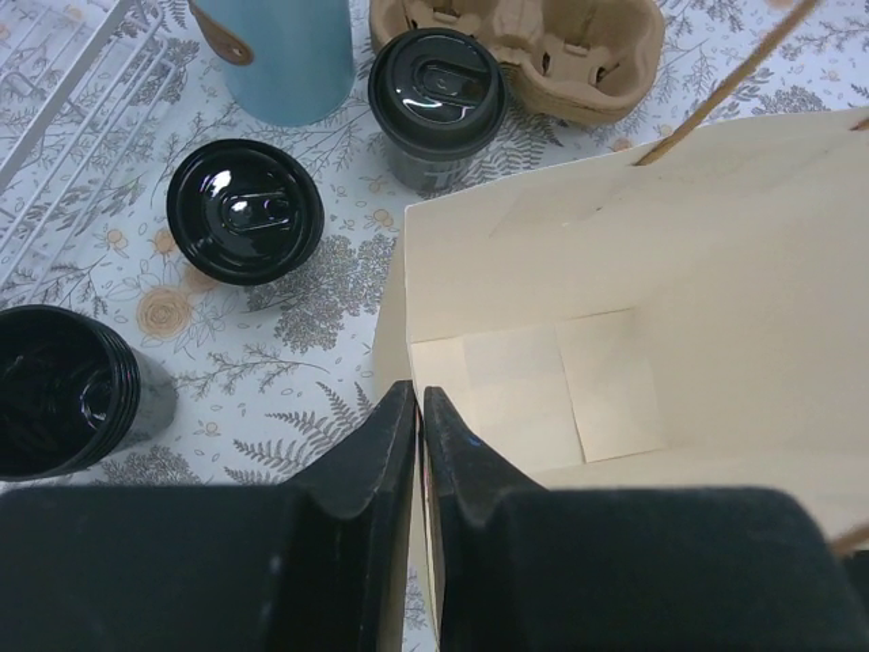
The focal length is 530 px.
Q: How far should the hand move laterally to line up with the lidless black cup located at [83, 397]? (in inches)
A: Best guess: 8.9 inches left.
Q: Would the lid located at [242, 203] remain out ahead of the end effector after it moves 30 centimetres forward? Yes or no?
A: No
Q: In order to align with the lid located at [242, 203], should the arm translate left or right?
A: I'm going with left.
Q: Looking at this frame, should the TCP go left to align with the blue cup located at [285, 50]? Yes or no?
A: Yes
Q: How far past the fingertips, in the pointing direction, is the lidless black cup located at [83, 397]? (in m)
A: Approximately 0.107 metres.
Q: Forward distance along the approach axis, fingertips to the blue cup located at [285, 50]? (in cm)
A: Around 28.2 centimetres forward.
